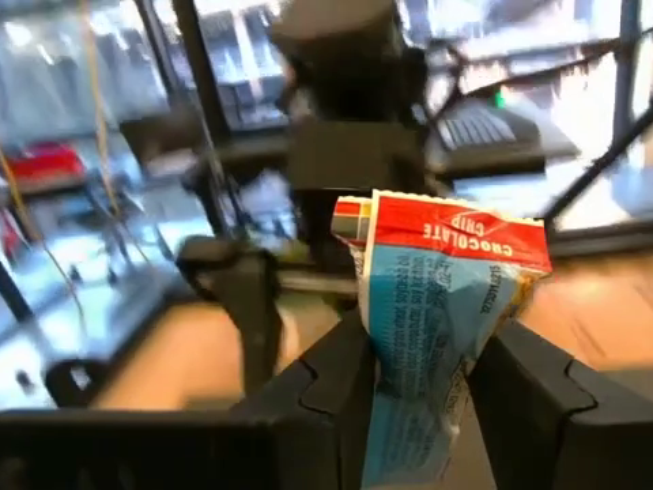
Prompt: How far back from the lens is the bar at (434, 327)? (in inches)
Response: 3.2 in or so.

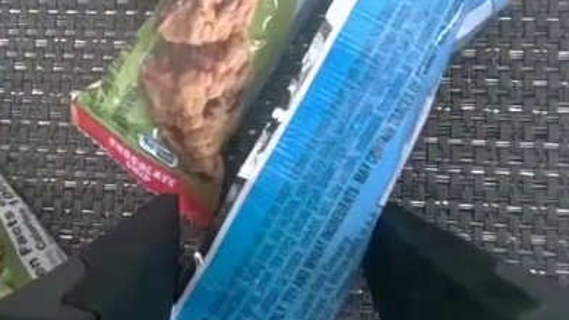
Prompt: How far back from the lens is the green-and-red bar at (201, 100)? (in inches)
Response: 3.4 in or so.

